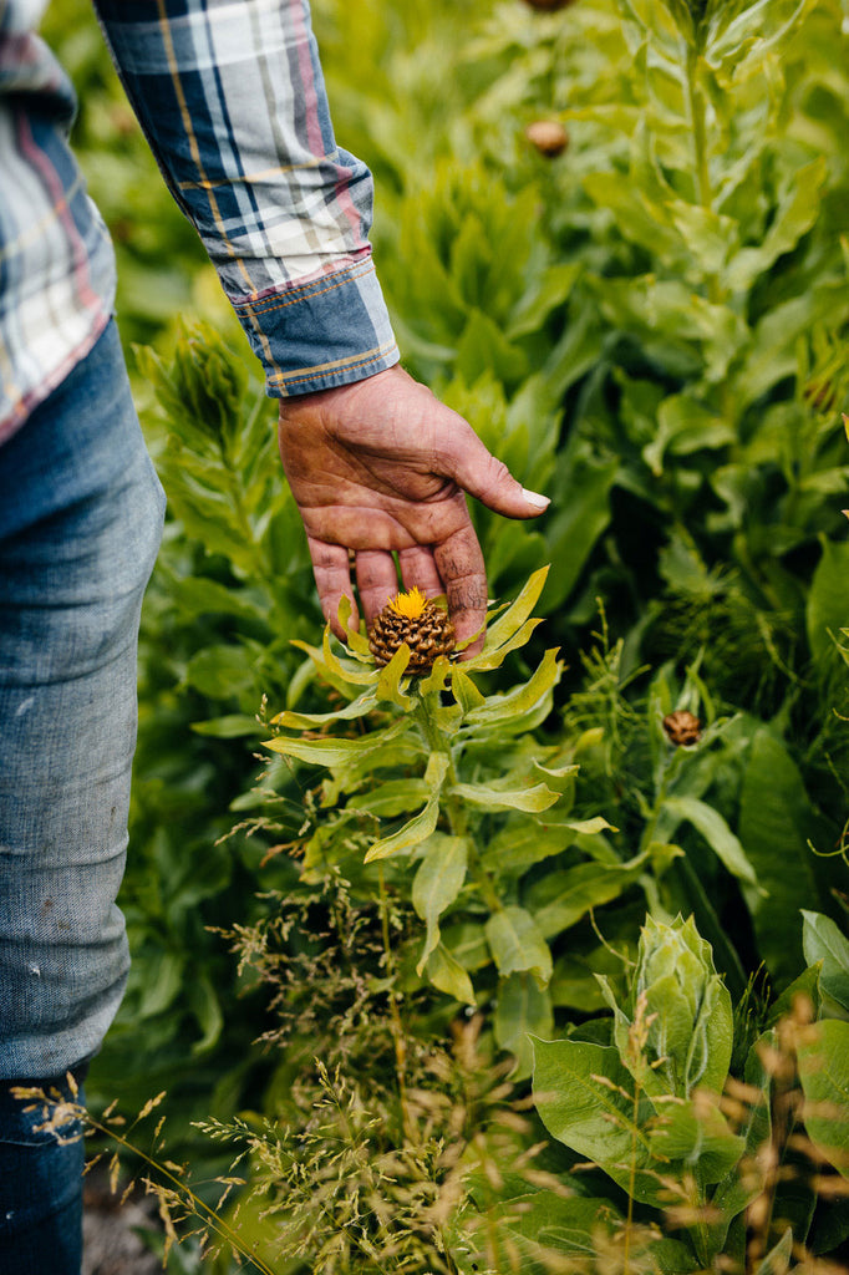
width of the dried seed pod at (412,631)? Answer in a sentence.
Width-wise, the dried seed pod at (412,631) comes in at 0.051m.
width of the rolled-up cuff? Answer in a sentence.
Width-wise, the rolled-up cuff comes in at 0.092m.
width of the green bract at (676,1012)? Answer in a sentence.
Width-wise, the green bract at (676,1012) comes in at 0.070m.
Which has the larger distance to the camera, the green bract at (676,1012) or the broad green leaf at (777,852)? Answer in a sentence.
When the green bract at (676,1012) and the broad green leaf at (777,852) are compared by camera distance, the farther is the broad green leaf.
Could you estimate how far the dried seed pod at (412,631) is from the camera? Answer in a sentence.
In this image, the depth of the dried seed pod at (412,631) is roughly 0.823m.
